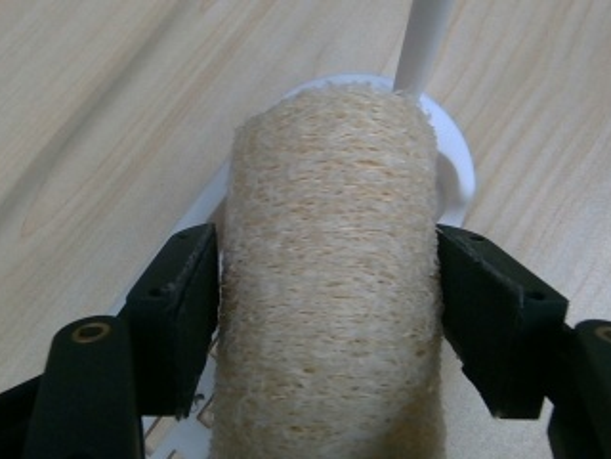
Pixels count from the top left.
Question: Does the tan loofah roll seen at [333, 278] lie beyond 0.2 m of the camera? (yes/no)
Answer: No

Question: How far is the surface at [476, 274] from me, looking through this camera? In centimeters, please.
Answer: 7.6 cm

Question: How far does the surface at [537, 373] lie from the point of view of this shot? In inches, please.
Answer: 2.7 in

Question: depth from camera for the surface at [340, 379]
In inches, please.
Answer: 2.4 in

